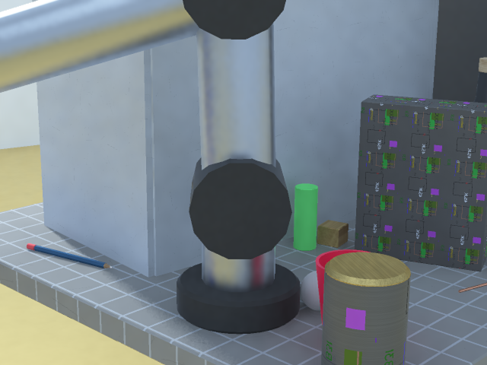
The distance from the camera to the cylinder at pixel (305, 217) comes out to 108.7 cm.
Between the block at pixel (332, 233) and pixel (364, 357), the lens is nearest to pixel (364, 357).
The pencil at pixel (68, 256) has a depth from the camera of 105.8 cm.
Weighing pixel (438, 36) against pixel (185, 295) for camera distance, the nearer is pixel (185, 295).
Looking through the camera, pixel (381, 201) is about 106.2 cm away.
